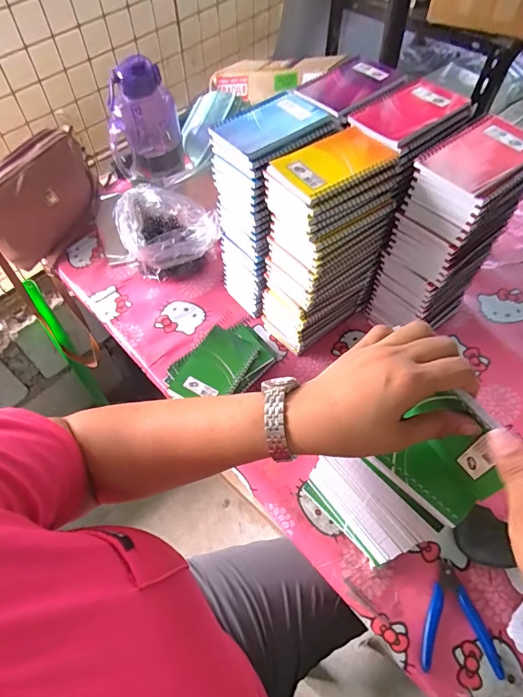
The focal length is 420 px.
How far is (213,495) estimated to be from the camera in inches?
48.76

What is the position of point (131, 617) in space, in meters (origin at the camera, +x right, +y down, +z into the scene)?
(-0.080, 0.165, 0.243)

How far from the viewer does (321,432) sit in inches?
11.44

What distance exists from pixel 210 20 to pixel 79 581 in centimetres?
113.5

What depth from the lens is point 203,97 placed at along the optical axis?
2.888 ft

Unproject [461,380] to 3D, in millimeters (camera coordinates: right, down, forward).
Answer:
(130, 22, 284)

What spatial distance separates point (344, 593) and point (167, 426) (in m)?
0.333

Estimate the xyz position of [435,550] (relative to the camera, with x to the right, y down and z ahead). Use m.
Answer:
(0.216, 0.253, 0.521)

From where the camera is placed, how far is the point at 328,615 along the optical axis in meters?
0.513

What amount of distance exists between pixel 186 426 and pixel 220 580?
0.298m

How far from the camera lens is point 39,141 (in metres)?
0.771

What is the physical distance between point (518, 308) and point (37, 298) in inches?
36.37

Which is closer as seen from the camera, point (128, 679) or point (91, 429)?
point (128, 679)

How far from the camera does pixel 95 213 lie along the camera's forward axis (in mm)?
851

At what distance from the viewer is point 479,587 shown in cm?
49.8

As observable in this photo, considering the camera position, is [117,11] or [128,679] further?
[117,11]

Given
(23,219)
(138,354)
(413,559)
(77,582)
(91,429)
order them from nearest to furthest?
1. (77,582)
2. (91,429)
3. (413,559)
4. (138,354)
5. (23,219)

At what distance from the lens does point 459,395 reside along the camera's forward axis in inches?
11.78

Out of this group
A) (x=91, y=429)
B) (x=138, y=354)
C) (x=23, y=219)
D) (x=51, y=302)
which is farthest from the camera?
(x=51, y=302)

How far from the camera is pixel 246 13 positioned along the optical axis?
1.039 m

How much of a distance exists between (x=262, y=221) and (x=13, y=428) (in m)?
0.404

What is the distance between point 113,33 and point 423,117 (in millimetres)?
644
